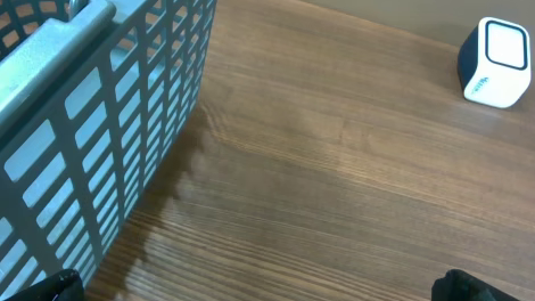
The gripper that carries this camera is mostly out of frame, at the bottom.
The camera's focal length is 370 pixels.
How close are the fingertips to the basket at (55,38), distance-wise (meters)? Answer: 0.118
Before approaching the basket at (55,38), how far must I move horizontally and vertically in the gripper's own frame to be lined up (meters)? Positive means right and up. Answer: -0.078, 0.052
